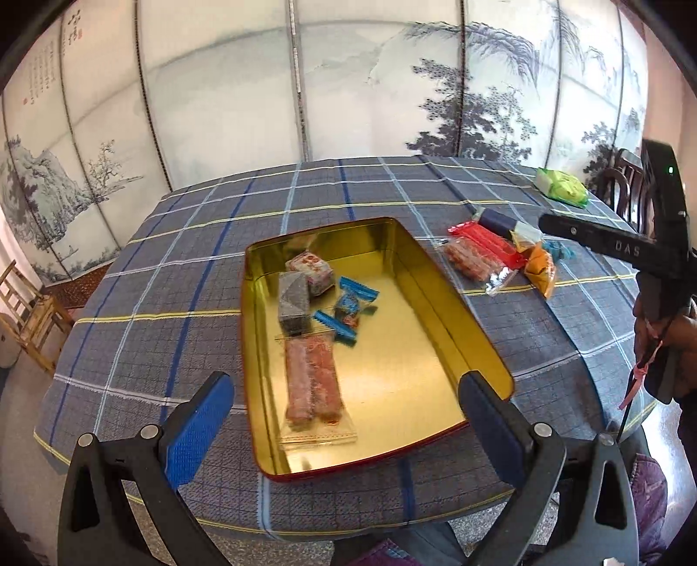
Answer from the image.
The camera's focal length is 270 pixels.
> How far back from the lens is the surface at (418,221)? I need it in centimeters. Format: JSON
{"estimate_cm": 38.6}
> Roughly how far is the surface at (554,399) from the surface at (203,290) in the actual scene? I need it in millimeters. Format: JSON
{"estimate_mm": 403}
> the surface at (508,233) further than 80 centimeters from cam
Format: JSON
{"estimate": false}
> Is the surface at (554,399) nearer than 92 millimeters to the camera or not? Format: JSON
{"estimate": false}
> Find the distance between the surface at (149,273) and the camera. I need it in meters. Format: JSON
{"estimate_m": 0.340}
